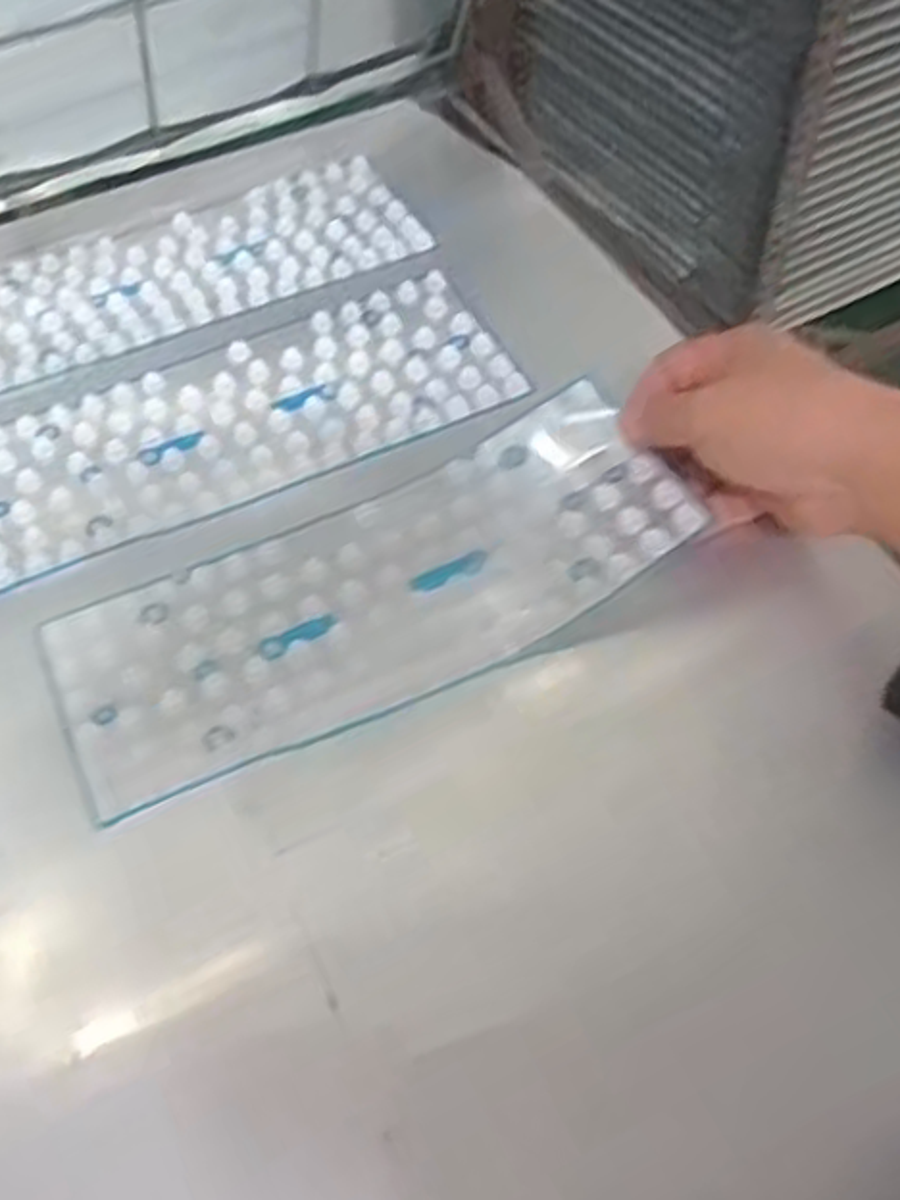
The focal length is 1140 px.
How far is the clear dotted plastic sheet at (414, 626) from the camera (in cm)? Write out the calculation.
Edges: (70, 741), (666, 469)
True span ≈ 28.1 cm
Span in the image = √((666 - 70)² + (741 - 469)²) = 655 px
Distance from the camera = focal length · true span / span in the image = 1140 · 28.1 / 655 = 48.9 cm
